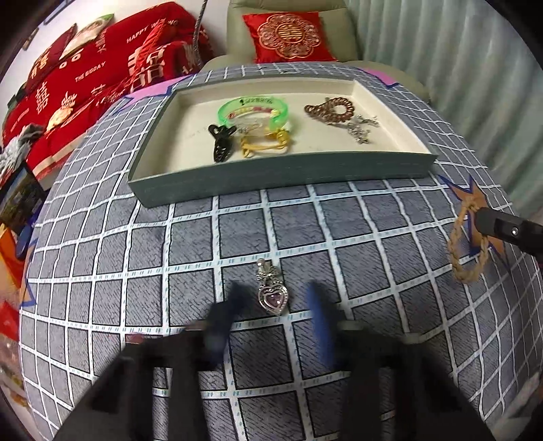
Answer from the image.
**How far into the scene is the surface at 192,304, counting from the camera?**
123 millimeters

**If I'm looking through this camera, how far away is the surface at 345,91?**
278 millimeters

**Do you think the surface at 244,151 or the surface at 141,141 is closer to the camera?**
The surface at 244,151

